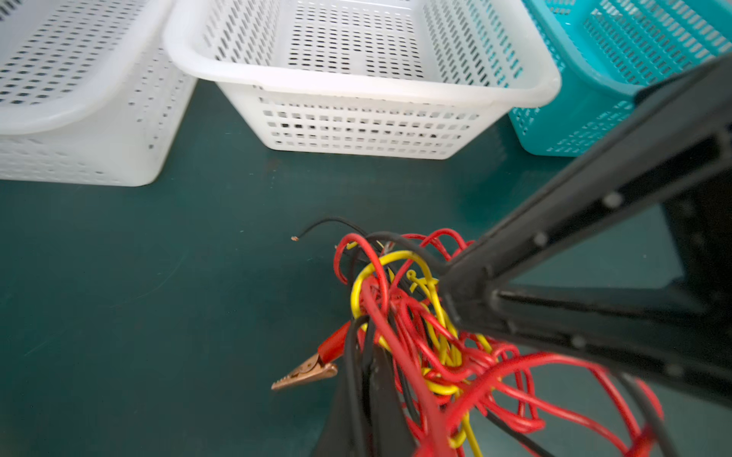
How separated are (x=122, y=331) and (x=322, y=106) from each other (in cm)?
19.6

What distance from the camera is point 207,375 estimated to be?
166 millimetres

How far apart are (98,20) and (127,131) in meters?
0.260

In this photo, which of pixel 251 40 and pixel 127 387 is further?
pixel 251 40

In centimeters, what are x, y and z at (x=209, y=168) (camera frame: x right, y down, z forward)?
(-13.9, -4.4, 23.4)

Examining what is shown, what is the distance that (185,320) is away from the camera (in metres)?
0.178

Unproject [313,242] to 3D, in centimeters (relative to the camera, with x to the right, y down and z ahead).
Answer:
(-4.0, 1.7, 21.4)

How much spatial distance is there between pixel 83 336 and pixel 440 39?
0.437 metres

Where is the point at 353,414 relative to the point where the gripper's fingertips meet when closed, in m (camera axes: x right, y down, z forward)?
(-0.001, -0.005, -0.030)

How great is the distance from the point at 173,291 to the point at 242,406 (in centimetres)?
9.0

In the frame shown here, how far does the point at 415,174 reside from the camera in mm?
259

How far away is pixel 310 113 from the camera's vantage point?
18.9 cm

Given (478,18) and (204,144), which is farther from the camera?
(478,18)

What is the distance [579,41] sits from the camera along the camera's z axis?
0.418 m

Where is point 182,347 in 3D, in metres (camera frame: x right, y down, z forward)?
(-0.120, 0.079, 0.171)

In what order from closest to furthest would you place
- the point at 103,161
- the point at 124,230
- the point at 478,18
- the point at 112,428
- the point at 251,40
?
the point at 112,428 → the point at 103,161 → the point at 124,230 → the point at 251,40 → the point at 478,18

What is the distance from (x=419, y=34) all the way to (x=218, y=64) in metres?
0.322

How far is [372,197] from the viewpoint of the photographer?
0.240 metres

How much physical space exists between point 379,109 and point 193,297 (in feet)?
0.604

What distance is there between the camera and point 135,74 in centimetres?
16.5

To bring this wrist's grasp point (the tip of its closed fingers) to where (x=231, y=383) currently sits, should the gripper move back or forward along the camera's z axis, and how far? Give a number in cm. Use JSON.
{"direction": "forward", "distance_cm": 7.1}

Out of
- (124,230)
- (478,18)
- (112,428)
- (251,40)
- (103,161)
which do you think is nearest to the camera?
(112,428)

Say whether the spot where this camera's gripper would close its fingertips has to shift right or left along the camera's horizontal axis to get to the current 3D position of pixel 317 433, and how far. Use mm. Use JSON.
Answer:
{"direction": "left", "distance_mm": 27}

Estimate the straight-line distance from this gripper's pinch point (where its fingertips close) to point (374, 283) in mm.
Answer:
30

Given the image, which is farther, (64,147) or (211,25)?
(211,25)

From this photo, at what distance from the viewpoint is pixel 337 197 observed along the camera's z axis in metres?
0.236

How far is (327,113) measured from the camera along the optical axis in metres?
0.189
